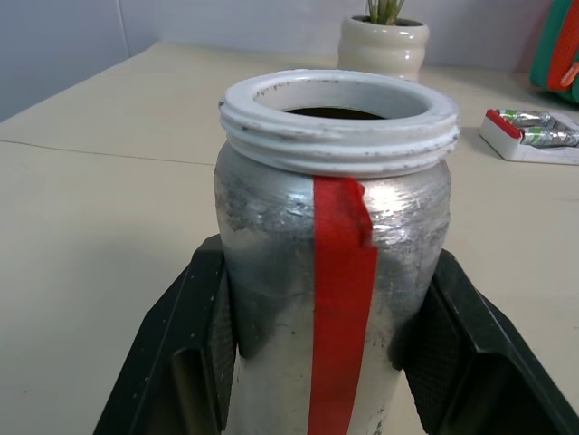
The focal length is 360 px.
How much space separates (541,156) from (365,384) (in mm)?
321

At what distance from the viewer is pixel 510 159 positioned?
1.014 feet

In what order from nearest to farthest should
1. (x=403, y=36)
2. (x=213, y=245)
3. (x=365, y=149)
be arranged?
(x=365, y=149) → (x=213, y=245) → (x=403, y=36)

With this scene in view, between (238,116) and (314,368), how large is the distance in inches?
1.87

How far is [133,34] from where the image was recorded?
630 millimetres

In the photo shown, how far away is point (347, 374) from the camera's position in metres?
0.068

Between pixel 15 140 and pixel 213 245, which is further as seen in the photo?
pixel 15 140

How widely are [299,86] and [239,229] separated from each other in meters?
0.035

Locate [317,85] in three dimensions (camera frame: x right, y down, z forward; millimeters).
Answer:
(6, -29, 77)

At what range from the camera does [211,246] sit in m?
0.078

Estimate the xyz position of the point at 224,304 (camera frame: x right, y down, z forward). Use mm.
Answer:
(-13, 16, 69)

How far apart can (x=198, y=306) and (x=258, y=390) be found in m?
0.028

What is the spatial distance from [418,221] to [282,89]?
3.9 centimetres

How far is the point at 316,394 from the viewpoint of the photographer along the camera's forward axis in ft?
0.231

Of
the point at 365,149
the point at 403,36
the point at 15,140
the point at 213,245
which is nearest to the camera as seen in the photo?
the point at 365,149

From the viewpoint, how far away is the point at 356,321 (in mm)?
62

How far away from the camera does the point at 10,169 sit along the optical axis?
0.252 meters

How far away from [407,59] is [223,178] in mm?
421

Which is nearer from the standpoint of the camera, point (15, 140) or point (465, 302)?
point (465, 302)

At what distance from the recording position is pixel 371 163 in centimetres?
5.5

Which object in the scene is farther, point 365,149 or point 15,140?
point 15,140

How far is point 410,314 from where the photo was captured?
6.7cm

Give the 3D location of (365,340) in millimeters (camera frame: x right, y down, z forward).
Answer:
(14, 22, 65)
